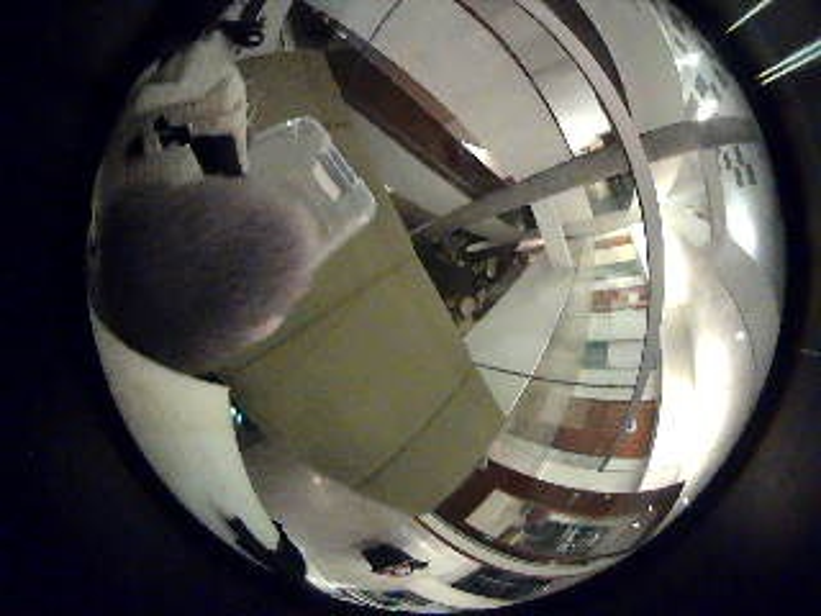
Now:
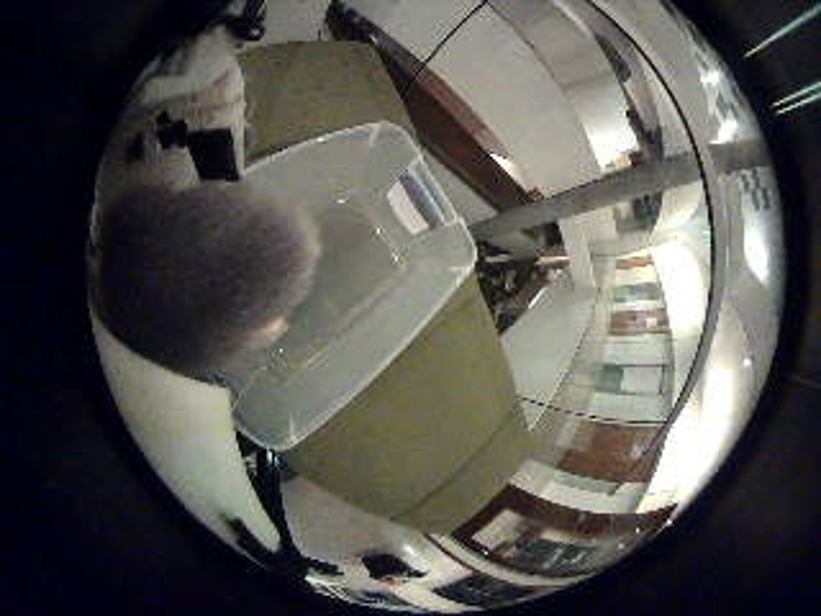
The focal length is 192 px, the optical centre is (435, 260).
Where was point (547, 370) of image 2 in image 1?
[528, 349]
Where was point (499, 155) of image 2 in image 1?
[472, 144]
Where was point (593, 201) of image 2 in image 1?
[564, 182]
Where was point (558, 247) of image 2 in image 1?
[535, 231]
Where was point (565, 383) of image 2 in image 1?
[545, 359]
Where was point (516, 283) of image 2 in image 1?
[498, 270]
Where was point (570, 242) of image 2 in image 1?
[544, 224]
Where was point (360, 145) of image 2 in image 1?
[289, 137]
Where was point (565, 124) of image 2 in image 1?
[533, 108]
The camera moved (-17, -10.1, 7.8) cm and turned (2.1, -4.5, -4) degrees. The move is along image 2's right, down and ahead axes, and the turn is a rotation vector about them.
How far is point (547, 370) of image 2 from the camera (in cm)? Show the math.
Match in image 1: (528, 349)
Lens distortion: too large to triangulate
Depth ≈ 240.6 cm
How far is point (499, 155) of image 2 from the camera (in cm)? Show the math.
Match in image 1: (472, 144)
Lens distortion: too large to triangulate
Depth ≈ 438.0 cm
